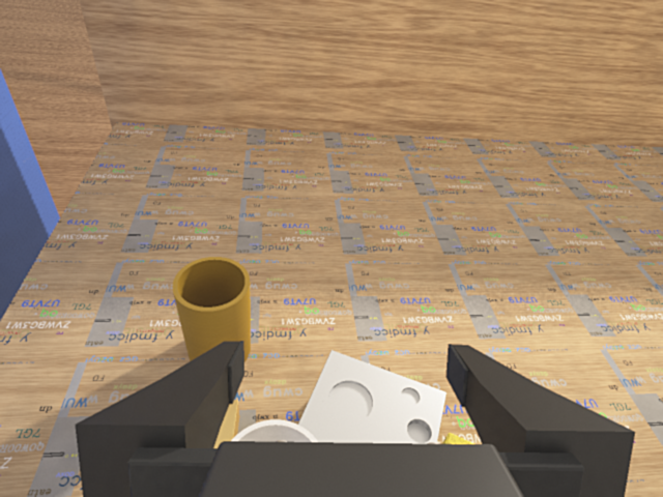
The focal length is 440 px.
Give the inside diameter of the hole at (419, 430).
2cm.

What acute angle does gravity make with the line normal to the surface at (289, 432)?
88 degrees.

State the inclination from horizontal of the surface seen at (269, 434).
89 degrees.

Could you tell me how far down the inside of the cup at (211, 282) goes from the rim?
11cm.

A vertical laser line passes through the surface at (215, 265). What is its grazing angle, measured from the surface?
1 degree.

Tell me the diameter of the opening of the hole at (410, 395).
2cm.

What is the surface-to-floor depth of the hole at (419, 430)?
1cm.

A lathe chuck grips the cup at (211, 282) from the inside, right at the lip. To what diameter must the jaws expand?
7cm.

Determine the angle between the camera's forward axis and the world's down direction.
48 degrees.

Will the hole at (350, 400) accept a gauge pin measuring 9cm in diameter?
No.

